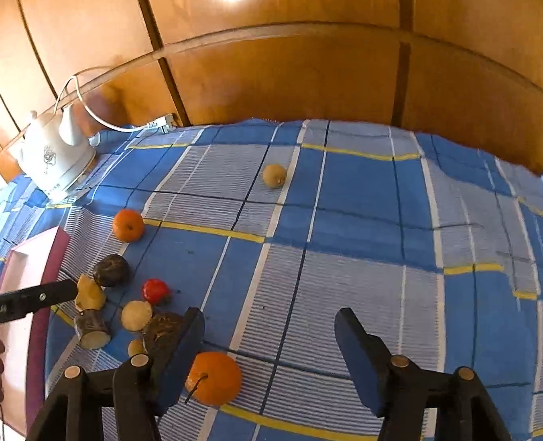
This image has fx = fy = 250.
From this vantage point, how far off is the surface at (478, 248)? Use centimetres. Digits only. 17.6
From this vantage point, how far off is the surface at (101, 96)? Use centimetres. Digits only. 40.3
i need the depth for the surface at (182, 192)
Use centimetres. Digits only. 30.1
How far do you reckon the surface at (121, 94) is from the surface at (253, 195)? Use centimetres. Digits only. 40.0
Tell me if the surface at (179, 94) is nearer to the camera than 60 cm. yes
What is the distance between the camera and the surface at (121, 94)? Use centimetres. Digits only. 40.1
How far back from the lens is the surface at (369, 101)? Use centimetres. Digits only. 33.5
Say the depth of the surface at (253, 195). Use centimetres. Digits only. 28.0
